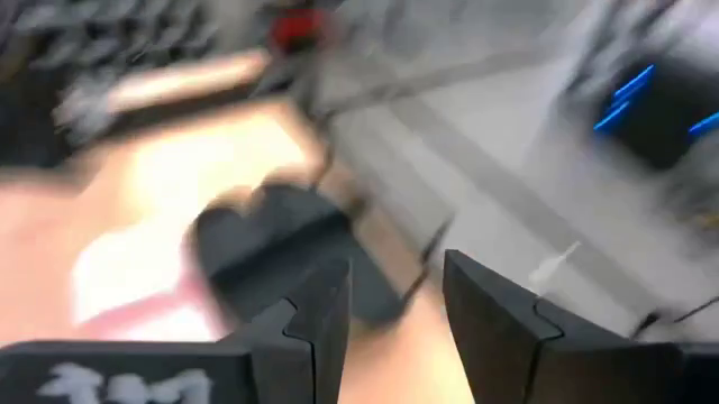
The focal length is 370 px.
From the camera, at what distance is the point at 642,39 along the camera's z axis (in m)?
1.984

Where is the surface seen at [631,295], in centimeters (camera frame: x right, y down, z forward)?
(112.6, 38.0, 149.8)

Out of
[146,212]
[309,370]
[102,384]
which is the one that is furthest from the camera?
[146,212]

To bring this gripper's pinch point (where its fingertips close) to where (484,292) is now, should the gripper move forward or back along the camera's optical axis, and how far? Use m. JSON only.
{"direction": "back", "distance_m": 0.033}

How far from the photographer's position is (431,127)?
2.223 metres

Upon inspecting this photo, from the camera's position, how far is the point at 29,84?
0.510 m

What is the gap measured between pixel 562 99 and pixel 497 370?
113.51 inches

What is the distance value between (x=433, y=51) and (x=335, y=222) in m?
2.953

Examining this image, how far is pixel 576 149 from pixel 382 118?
120.2cm

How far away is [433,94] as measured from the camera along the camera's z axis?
2499mm

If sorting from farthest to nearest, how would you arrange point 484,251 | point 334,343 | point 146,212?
point 484,251, point 146,212, point 334,343

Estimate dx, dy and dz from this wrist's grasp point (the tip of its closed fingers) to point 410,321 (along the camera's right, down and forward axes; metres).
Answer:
(0.048, 0.121, 0.323)

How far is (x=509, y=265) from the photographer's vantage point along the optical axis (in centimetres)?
155.1

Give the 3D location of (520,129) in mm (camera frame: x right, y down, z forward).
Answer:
(1015, -477, 2307)

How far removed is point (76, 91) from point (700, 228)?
8.250ft

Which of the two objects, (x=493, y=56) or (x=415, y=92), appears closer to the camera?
(x=415, y=92)

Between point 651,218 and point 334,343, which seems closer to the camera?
point 334,343

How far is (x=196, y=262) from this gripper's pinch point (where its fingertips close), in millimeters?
336

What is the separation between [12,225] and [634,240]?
2163 mm

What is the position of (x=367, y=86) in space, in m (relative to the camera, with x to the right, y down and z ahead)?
(0.046, -0.806, 2.492)

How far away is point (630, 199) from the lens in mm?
1934

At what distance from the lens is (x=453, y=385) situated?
0.386 meters

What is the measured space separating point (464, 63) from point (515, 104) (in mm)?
629

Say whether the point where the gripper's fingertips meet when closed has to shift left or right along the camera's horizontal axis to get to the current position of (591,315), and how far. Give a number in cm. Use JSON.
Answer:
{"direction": "right", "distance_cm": 89.5}

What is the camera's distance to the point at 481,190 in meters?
1.872

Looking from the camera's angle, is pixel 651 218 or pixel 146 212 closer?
pixel 146 212

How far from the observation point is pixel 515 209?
179.7 centimetres
